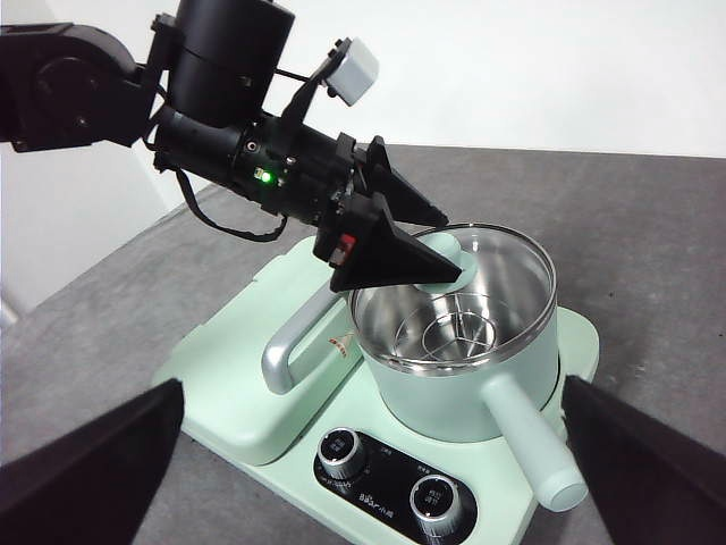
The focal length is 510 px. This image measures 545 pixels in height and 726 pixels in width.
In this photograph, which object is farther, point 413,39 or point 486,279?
point 413,39

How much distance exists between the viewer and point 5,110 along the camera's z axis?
0.891 ft

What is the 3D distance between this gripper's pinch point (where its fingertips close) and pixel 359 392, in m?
0.332

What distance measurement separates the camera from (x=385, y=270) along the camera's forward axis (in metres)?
0.332

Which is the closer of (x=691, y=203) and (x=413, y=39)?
(x=691, y=203)

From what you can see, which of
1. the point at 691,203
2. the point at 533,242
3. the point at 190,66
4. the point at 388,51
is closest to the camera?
the point at 190,66

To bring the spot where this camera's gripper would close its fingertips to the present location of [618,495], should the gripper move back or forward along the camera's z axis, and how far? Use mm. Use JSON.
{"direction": "back", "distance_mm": 26}

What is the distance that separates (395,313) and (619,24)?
495 millimetres

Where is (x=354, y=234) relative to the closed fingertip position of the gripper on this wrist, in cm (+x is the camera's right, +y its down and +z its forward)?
(-1.2, -5.2, 18.5)

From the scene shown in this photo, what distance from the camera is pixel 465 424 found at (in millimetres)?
368

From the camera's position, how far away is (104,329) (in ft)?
2.374

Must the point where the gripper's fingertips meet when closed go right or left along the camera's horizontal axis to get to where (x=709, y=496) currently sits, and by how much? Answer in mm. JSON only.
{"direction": "right", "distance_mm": 48}

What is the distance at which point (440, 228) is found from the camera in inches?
16.73

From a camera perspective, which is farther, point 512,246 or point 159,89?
point 512,246

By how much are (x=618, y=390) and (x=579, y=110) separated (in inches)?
17.41

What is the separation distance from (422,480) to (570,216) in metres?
0.424

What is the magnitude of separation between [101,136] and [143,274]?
1.872ft

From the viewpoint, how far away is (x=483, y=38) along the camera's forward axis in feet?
2.433

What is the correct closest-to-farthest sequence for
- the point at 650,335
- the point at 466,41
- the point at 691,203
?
the point at 650,335, the point at 691,203, the point at 466,41

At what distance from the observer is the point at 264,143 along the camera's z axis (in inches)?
11.85

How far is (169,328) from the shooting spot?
687mm

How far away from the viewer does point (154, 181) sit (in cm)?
152.2

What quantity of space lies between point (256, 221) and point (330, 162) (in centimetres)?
57.6

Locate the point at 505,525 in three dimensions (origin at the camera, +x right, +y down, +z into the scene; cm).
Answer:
(8.6, 16.4, 33.2)

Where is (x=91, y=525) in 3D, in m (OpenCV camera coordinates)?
(-0.049, 0.044, 0.089)

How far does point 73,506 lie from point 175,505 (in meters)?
0.448

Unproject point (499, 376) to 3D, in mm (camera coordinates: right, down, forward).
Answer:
(85, 70, 341)
